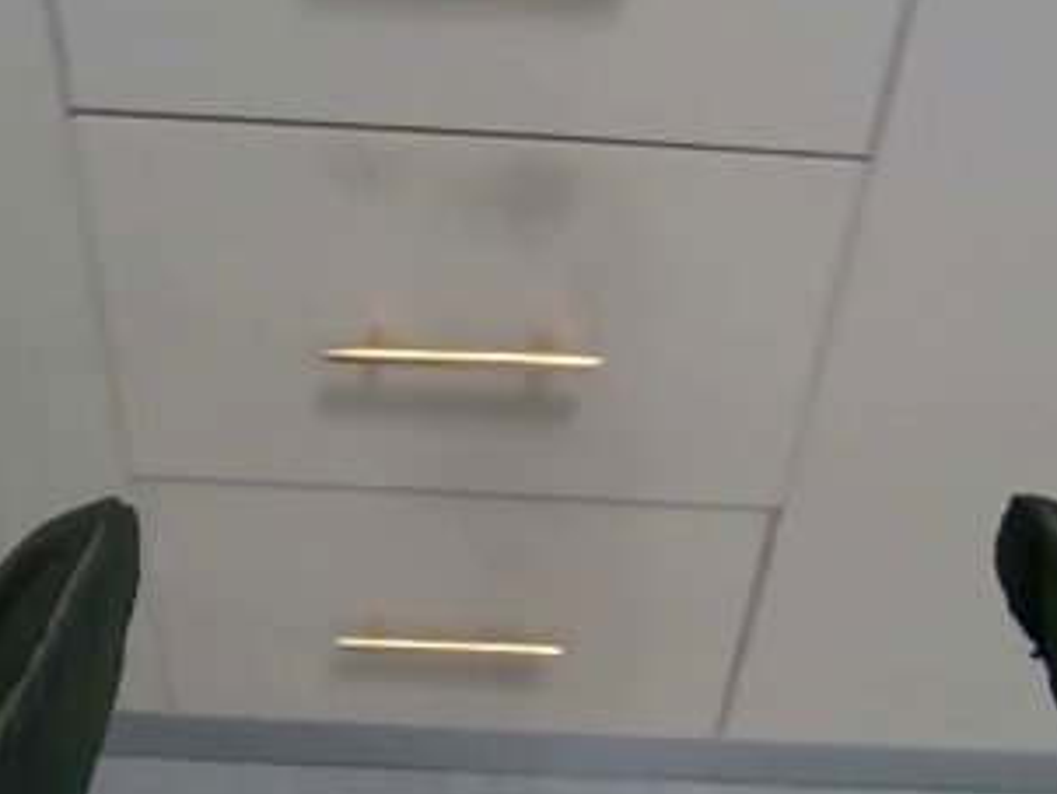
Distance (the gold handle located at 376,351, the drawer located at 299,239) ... 7.0 cm
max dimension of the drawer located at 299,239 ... 37.9 cm
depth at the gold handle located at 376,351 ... 61.3 cm
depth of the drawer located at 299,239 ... 58.5 cm
